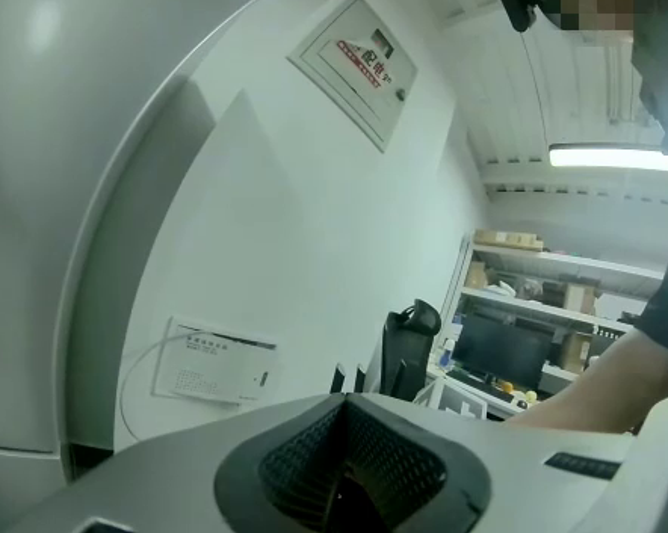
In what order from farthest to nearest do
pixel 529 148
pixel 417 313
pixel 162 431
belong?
pixel 529 148, pixel 417 313, pixel 162 431

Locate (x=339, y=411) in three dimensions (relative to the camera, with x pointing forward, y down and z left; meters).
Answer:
(0.093, 0.066, -0.002)

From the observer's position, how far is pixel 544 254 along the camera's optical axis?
1.407m

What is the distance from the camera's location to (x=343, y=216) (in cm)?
76.5

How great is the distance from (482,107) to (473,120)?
16.7 cm

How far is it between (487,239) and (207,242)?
6.775 feet

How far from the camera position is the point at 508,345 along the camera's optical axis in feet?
4.015

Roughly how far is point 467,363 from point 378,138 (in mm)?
1516

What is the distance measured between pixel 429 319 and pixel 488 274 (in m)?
1.051

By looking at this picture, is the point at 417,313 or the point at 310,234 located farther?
the point at 417,313

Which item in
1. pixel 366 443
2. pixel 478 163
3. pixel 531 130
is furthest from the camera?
pixel 478 163

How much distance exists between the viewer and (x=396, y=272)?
1001 millimetres

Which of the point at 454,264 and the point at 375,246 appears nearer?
the point at 375,246

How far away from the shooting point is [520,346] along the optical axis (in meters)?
1.168

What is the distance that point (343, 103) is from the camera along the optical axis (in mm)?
682

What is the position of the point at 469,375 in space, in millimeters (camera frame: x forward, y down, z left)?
(1347, 764, -944)

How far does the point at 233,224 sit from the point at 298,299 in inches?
11.70

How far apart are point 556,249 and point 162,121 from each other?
10.322 feet

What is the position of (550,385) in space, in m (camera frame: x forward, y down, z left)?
(1.337, 1.025, -1.861)

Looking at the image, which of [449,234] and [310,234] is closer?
[310,234]

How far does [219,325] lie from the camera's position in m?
0.564

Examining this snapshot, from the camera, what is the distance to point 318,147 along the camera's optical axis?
0.661 metres

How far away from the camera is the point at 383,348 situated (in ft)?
3.258
